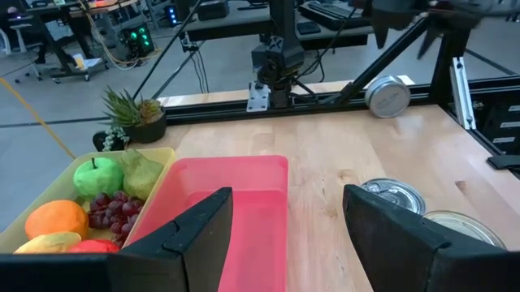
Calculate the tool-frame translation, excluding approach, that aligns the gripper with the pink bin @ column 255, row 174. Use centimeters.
left 2.2, then down 13.4

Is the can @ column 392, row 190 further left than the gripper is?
No

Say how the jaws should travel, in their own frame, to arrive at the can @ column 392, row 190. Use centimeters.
right 17.0, then down 12.2, then forward 22.5

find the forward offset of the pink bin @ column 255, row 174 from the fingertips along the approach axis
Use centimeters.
29.9

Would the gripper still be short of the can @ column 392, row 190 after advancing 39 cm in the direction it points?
No

